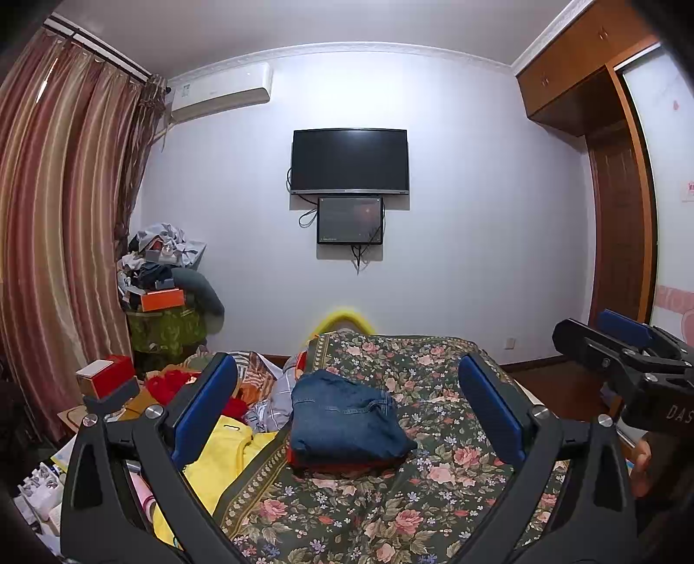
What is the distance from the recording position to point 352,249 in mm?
1667

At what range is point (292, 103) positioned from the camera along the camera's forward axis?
1.540 m

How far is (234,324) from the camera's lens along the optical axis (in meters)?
1.740

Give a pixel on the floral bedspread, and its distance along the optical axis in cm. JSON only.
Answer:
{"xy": [425, 499], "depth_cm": 32.0}

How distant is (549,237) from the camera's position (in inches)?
63.88

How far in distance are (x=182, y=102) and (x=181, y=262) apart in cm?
125.2

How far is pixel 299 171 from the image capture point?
154.4 centimetres

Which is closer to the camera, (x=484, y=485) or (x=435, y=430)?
(x=484, y=485)

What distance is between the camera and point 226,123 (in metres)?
1.563

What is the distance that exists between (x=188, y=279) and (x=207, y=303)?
233mm

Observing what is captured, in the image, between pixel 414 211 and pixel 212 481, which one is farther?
pixel 414 211

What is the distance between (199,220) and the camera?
1651mm

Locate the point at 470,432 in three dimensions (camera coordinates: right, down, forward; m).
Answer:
(0.270, 0.334, 0.468)

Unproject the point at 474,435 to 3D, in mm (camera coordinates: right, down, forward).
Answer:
(276, 335, 454)

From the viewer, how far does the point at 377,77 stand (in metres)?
1.500

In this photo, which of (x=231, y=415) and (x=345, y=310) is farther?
(x=345, y=310)

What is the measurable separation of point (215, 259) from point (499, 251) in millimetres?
1994

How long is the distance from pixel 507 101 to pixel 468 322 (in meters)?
1.802
